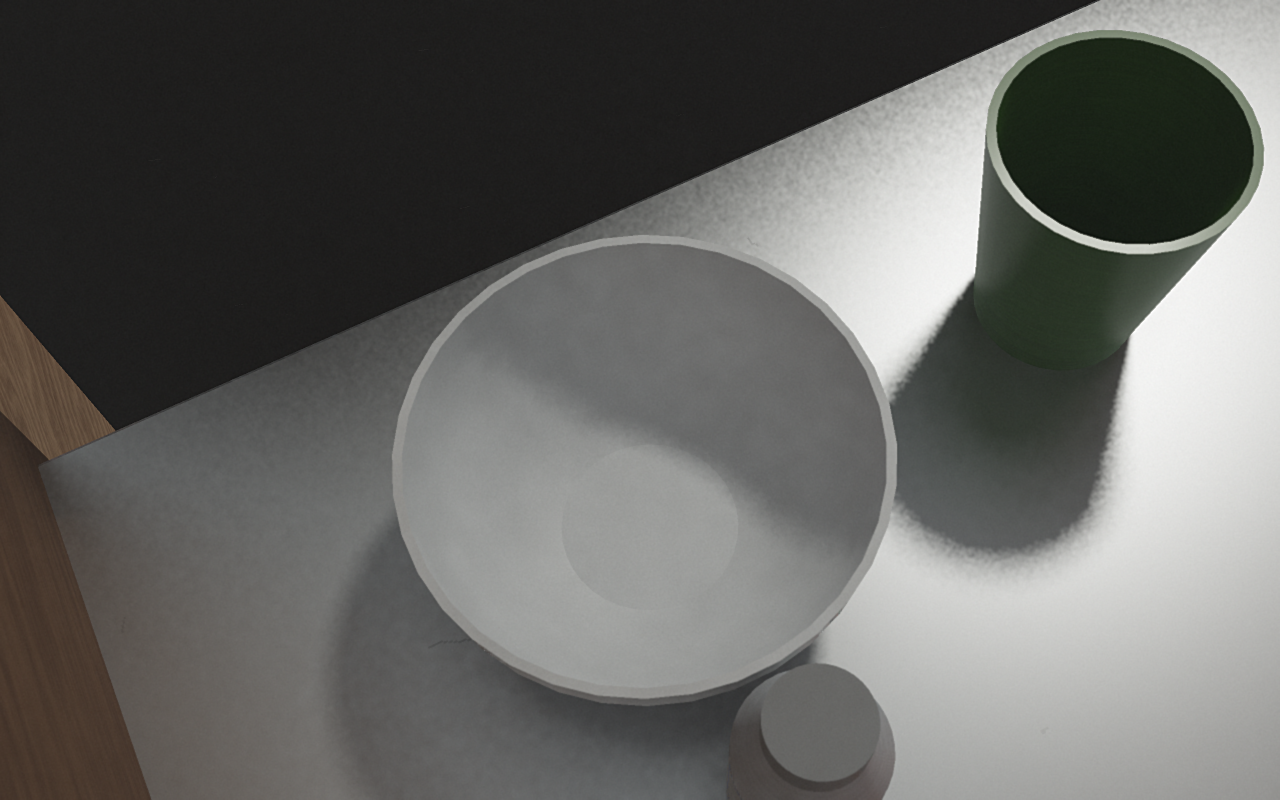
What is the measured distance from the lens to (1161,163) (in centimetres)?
49.0

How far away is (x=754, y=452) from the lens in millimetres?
501

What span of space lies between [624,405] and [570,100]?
303mm

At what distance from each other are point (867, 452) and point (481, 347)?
12.9 cm

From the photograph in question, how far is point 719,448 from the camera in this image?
506 mm

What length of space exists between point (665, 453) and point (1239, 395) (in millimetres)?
202

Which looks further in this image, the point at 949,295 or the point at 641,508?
the point at 949,295

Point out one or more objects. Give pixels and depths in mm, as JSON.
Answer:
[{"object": "bowl", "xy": [644, 469], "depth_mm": 505}, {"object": "bottle", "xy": [810, 739], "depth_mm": 367}]

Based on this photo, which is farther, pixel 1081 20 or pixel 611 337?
pixel 1081 20

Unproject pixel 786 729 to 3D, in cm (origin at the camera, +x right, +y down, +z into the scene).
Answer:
(3.7, 8.3, 36.9)

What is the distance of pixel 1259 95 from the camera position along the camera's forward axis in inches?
22.40

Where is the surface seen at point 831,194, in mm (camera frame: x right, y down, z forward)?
(73, -78, 556)

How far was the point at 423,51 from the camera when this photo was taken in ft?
2.247

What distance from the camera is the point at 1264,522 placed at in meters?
0.493

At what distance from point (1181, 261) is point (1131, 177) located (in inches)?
2.94

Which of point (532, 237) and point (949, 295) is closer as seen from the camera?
point (949, 295)

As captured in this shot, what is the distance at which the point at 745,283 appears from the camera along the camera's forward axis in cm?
47.6

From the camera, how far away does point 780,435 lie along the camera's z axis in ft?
1.625
